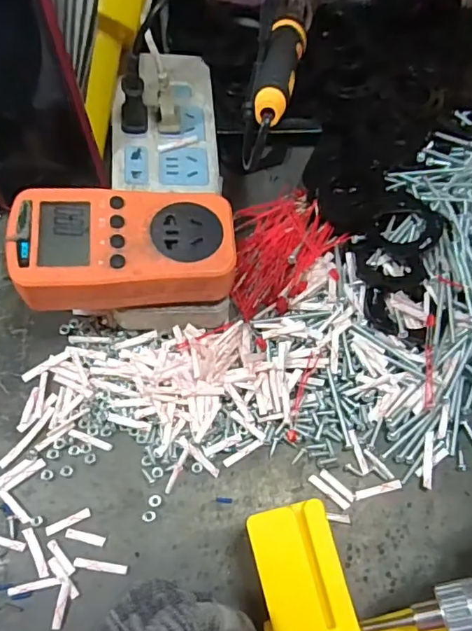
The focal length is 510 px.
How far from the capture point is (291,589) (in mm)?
241

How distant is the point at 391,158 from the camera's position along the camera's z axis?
42.7 cm

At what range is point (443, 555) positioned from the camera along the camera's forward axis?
0.302 metres

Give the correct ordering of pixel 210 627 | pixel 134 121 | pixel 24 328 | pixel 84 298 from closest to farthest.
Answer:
pixel 210 627 < pixel 84 298 < pixel 24 328 < pixel 134 121

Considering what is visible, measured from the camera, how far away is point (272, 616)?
0.777ft

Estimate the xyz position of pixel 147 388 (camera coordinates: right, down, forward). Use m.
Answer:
(-0.057, 0.048, 0.327)

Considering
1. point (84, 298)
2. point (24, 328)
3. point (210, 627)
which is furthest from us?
point (24, 328)

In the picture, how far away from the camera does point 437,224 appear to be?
0.378 m

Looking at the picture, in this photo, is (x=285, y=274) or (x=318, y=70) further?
(x=318, y=70)

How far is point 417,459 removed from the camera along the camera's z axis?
1.060 ft

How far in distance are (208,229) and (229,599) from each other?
22.0 centimetres

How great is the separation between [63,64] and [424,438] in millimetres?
329

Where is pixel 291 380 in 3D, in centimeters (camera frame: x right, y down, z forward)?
(3.7, 4.5, 33.9)

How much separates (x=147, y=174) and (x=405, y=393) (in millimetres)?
235

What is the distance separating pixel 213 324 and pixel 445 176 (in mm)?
224

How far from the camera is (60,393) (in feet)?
1.098

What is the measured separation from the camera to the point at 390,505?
0.312 meters

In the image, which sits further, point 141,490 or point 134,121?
point 134,121

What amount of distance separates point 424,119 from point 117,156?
23.8 cm

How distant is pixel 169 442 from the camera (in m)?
0.318

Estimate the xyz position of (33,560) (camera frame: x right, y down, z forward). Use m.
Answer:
(-0.120, 0.145, 0.286)

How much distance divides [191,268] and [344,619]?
0.205 m

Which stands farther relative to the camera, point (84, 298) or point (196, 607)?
point (84, 298)
